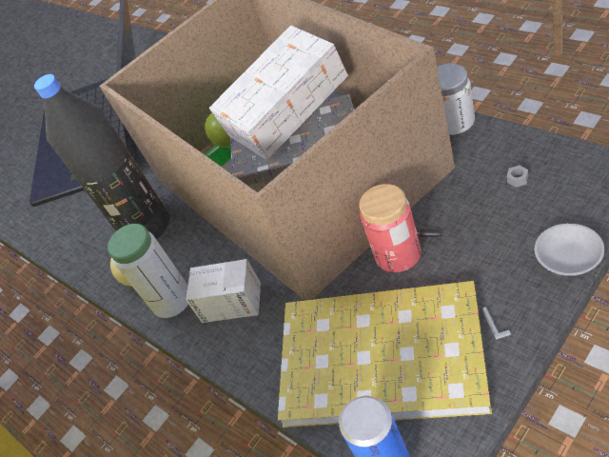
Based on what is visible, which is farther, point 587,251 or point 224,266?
point 224,266

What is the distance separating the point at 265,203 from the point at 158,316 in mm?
305

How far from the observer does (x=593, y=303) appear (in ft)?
6.014

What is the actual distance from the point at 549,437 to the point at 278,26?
3.682ft

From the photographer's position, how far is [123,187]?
41.18 inches

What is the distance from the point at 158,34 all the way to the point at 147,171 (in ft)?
1.413

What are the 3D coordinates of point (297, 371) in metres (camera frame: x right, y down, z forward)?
(-0.009, 0.179, 0.888)

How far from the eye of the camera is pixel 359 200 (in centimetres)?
94.2

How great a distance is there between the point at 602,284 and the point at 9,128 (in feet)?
4.859

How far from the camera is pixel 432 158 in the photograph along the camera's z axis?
1.008 metres

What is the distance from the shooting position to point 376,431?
2.271 feet

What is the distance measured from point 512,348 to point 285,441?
1.088 metres

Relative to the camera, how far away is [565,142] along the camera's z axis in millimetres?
1029

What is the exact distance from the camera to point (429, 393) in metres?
0.824

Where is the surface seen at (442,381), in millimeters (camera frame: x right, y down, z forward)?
(159, 176, 829)

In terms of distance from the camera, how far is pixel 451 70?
1047 mm

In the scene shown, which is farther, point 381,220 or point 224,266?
point 224,266

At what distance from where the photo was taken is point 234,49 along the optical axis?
1.186 meters

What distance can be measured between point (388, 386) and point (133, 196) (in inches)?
19.03

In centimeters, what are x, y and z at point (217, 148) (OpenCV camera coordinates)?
(-14.1, -13.0, 114.3)

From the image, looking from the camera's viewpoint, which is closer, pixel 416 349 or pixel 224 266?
pixel 416 349
